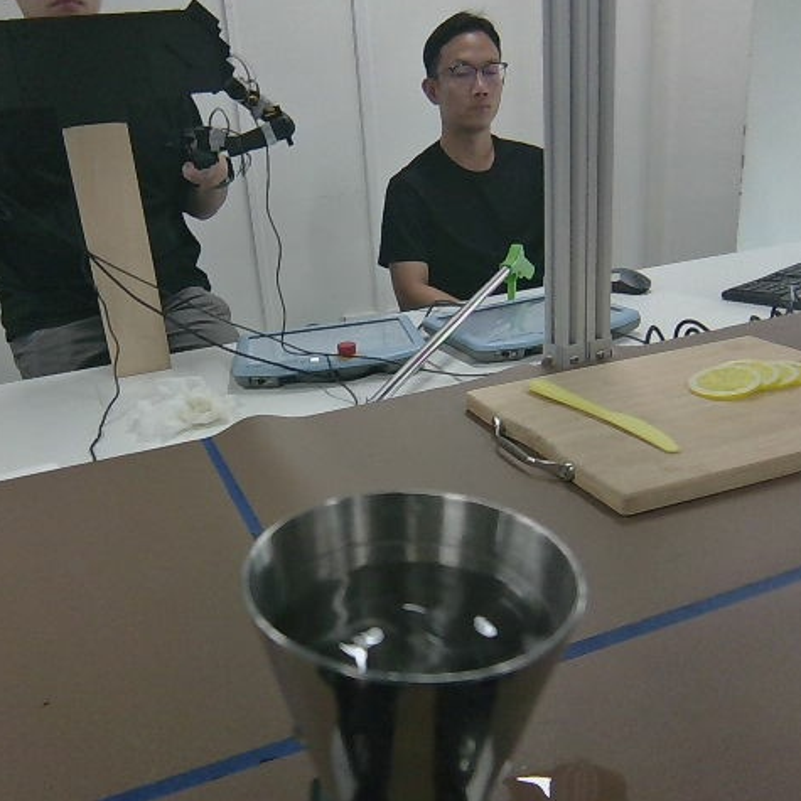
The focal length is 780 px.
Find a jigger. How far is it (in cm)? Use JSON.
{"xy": [417, 616], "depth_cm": 13.2}
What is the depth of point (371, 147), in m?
2.662
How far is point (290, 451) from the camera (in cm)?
68.3
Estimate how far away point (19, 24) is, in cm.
109.5
